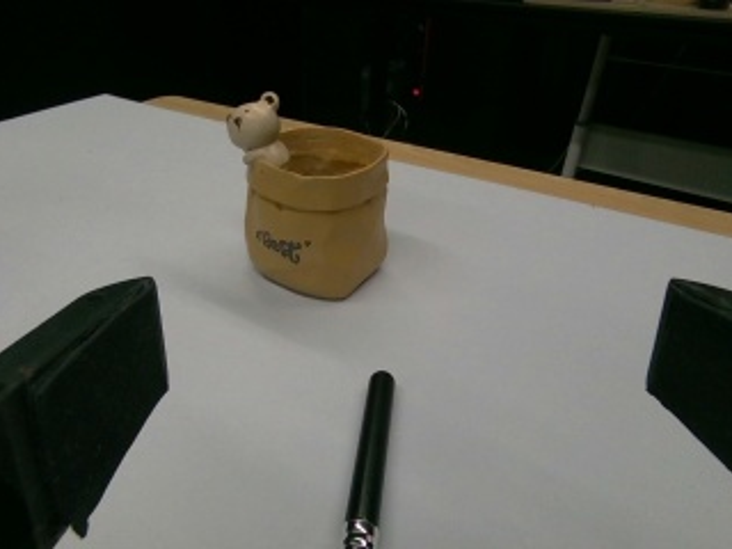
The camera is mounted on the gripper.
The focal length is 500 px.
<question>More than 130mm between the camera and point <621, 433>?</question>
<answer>Yes</answer>
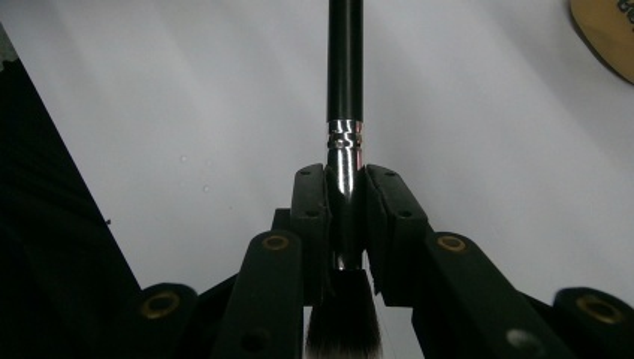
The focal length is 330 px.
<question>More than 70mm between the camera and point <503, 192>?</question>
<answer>Yes</answer>
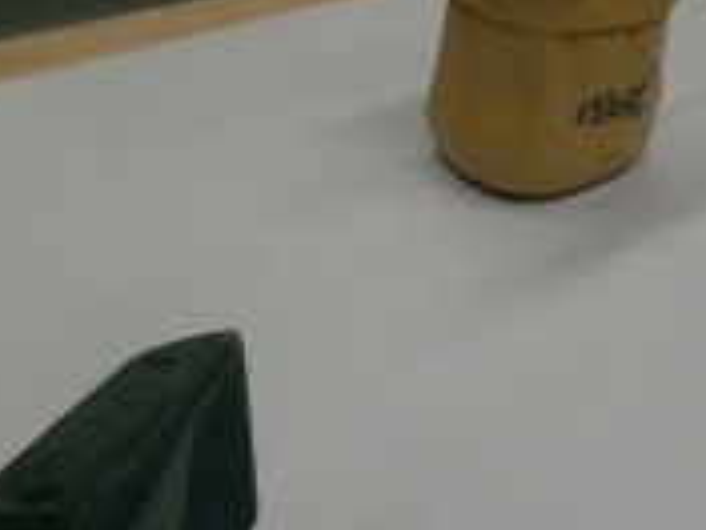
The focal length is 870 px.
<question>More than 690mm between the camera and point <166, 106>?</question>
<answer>No</answer>
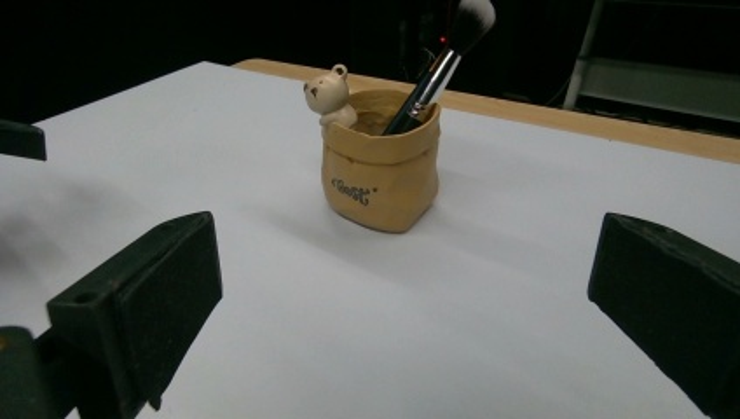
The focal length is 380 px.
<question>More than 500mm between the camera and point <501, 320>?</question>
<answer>No</answer>
